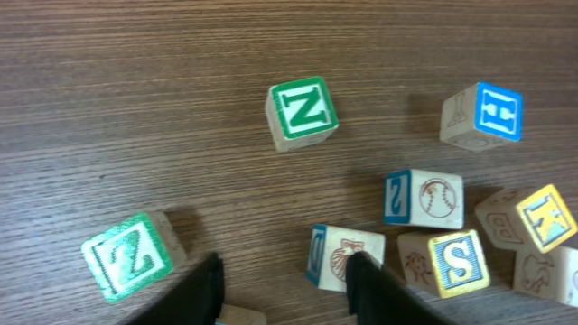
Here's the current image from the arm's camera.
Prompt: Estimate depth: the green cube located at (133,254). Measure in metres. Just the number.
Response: 0.132

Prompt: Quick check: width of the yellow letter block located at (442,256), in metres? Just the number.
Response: 0.042

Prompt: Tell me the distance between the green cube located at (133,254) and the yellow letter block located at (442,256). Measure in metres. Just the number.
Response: 0.150

